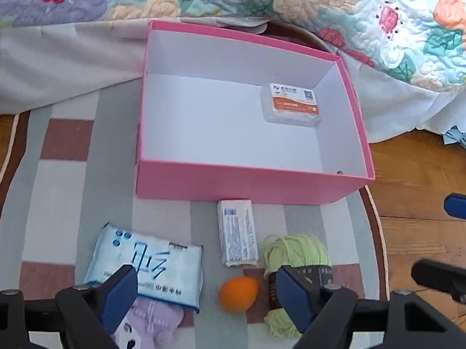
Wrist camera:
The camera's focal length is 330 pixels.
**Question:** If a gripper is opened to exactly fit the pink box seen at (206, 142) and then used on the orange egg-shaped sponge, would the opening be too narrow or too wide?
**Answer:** too wide

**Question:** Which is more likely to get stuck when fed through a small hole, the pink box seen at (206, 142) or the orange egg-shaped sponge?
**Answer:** the pink box

